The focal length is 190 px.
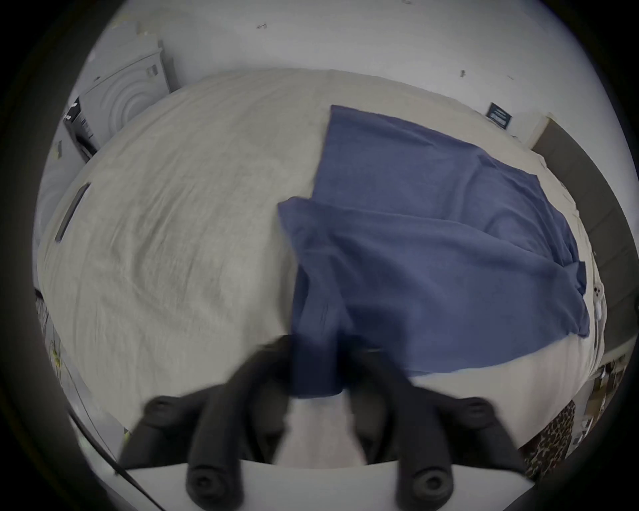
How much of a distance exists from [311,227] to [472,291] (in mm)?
179

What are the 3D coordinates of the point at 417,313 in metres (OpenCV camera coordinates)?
(0.084, 0.049, 0.143)

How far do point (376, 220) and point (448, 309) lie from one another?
0.363 ft

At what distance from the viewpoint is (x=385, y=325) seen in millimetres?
141

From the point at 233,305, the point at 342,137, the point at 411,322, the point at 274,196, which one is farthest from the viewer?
the point at 342,137

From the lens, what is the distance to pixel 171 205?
15.5 cm

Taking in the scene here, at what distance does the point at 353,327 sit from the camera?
0.462 feet

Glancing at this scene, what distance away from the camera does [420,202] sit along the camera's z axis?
0.17 metres

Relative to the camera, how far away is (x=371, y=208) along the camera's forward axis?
164mm

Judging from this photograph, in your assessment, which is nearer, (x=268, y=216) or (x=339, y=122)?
(x=268, y=216)

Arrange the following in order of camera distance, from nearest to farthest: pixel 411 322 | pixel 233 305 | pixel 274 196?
pixel 233 305 < pixel 411 322 < pixel 274 196

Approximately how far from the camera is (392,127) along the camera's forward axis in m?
0.23

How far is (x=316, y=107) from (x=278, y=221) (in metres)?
0.24

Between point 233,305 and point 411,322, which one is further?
point 411,322

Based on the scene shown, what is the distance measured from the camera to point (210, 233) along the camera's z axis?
0.465 feet

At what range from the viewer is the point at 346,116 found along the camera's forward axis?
23.6 cm

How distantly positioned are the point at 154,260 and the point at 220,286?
0.260 ft

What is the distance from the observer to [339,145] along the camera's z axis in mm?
198

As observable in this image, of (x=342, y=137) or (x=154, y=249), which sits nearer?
(x=154, y=249)

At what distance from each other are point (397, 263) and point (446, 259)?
0.202ft

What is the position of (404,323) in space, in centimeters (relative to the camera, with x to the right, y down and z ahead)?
(6.9, 5.5, 13.9)

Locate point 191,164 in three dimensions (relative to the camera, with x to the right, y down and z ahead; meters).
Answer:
(-0.161, -0.115, 0.183)

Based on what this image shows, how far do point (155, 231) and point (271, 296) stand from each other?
0.466 feet
